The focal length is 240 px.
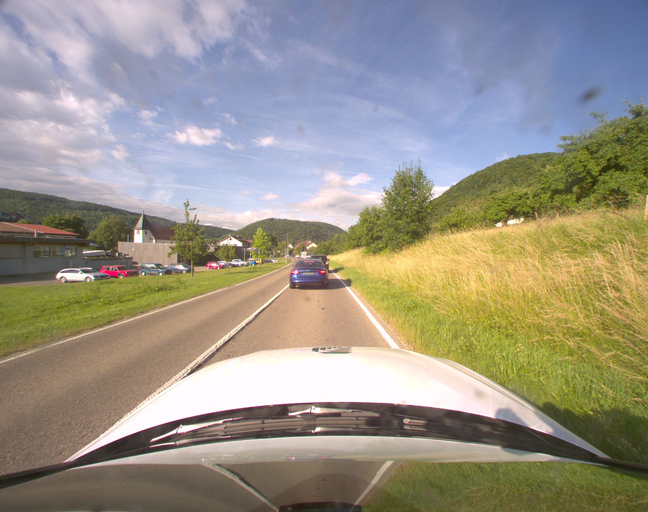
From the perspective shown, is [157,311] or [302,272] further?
[302,272]

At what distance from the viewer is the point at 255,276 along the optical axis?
61.5ft

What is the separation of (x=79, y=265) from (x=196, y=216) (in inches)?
1180

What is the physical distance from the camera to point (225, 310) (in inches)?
268

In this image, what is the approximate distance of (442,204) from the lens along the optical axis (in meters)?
21.3

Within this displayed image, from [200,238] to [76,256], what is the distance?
2976 centimetres

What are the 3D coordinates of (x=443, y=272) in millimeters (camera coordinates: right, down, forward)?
(4352, 667, 9155)

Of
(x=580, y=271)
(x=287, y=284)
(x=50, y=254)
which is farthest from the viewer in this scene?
(x=50, y=254)

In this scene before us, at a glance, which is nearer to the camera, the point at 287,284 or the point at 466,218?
the point at 287,284

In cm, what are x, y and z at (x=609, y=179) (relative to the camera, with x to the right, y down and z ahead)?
(1676, -444, 1446)

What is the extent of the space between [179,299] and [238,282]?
19.7 feet

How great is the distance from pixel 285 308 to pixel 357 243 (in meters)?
52.6

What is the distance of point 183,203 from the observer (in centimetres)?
2191

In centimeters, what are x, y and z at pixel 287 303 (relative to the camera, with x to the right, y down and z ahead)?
(-132, 156, 779)

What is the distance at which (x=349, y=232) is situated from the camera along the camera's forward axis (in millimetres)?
60249

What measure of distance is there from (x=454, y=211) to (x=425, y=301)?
41.4 m

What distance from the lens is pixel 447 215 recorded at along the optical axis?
42700 millimetres

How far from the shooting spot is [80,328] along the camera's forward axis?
524cm

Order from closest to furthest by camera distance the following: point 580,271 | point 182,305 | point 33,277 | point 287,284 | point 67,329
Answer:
point 580,271
point 67,329
point 182,305
point 287,284
point 33,277

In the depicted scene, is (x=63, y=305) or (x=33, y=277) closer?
(x=63, y=305)

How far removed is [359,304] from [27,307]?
13208mm

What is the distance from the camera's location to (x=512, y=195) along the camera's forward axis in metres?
27.0

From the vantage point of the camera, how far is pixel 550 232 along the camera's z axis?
812 cm
